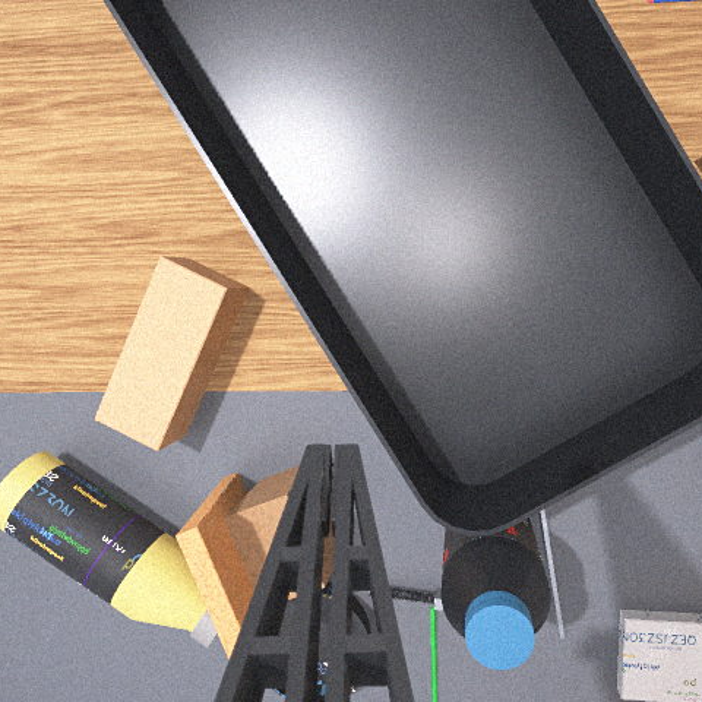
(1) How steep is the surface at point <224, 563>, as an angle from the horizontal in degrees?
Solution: 79
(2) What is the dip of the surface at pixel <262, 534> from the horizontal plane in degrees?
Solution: 0
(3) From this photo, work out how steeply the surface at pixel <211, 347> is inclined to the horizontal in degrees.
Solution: 90
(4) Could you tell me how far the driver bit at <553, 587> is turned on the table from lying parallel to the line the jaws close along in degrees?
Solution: 81
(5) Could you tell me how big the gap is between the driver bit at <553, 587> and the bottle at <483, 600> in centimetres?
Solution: 0.5
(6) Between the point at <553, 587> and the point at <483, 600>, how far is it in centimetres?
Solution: 12.4
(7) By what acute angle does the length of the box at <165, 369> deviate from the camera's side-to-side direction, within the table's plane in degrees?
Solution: 65
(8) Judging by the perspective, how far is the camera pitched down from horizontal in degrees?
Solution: 78
